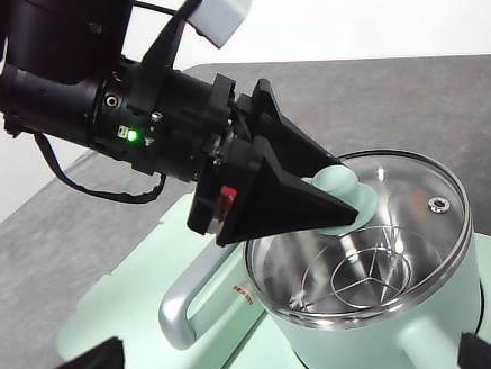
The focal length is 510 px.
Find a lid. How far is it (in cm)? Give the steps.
Position in the image: (325, 281)
Endpoints: (285, 316), (448, 171)
Apparent size = sqrt((448 - 285)**2 + (316 - 171)**2) = 218 px
Actual size ~ 15.1 cm
Depth = focal length * actual size / apparent size = 510 * 15.1 / 218 = 35.3 cm
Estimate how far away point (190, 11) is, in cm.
25.3
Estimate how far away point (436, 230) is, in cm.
33.2
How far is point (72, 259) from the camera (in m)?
0.697
